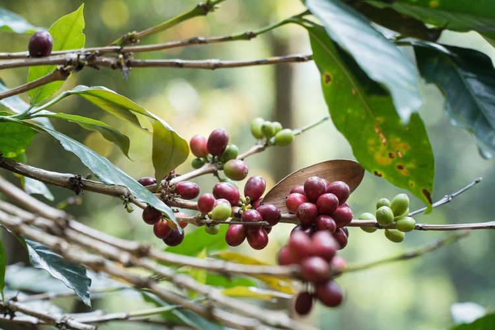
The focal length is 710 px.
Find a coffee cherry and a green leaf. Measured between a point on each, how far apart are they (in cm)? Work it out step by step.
Coffee cherry: at (324, 245), depth ≈ 31.0 cm
Green leaf: at (372, 121), depth ≈ 46.5 cm
Gap in the image plane ≈ 8.0 cm
Depth gap = 46.5 − 31.0 = 15.5 cm
Straight-line distance = √(gap in the image plane² + depth gap²) = √(8.0² + 15.5²) = 17.4 cm
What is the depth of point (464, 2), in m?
0.47
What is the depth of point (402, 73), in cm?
38.8
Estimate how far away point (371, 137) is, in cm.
46.5
